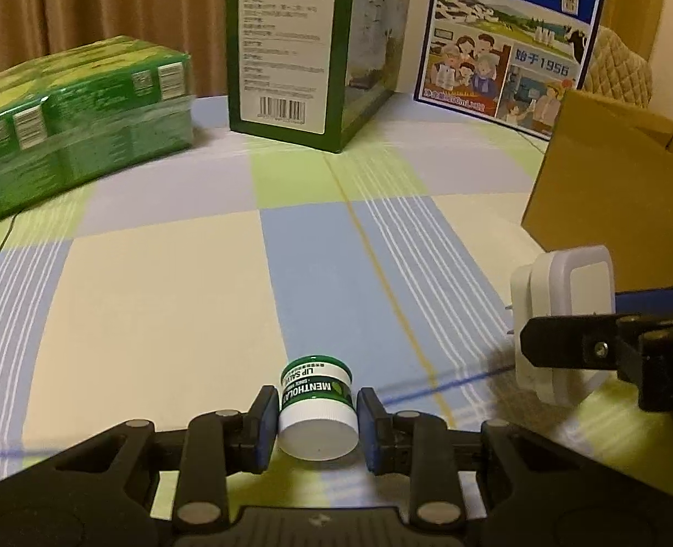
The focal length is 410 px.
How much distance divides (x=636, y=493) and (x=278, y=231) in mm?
263

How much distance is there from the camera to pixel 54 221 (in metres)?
0.272

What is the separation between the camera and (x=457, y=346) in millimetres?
225

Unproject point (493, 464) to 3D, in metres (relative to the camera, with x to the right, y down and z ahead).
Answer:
(0.036, 0.043, 0.080)

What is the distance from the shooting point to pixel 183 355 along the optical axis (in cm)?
20.1

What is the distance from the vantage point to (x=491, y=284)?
26.9 cm

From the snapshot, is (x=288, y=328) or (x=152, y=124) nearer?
(x=288, y=328)

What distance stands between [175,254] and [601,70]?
75.8 centimetres

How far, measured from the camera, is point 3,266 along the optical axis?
23.0 centimetres

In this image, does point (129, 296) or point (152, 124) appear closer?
point (129, 296)

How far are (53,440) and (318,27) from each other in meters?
0.354

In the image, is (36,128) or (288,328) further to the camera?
(36,128)

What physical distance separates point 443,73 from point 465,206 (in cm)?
27.5

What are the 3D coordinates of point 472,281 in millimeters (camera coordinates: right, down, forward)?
(92, 5, 268)

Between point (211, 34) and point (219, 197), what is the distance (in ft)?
3.498

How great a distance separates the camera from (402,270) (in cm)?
26.8

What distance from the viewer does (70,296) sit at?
0.721 ft

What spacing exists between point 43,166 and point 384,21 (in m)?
0.374

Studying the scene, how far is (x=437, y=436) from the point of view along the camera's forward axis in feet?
0.298

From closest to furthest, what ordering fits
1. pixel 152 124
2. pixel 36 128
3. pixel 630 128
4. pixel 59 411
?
pixel 59 411 < pixel 630 128 < pixel 36 128 < pixel 152 124

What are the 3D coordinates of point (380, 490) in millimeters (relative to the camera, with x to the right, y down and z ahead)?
(20, 94, 159)

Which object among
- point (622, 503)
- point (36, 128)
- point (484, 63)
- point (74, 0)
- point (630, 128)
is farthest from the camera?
point (74, 0)

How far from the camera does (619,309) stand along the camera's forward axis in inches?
6.48
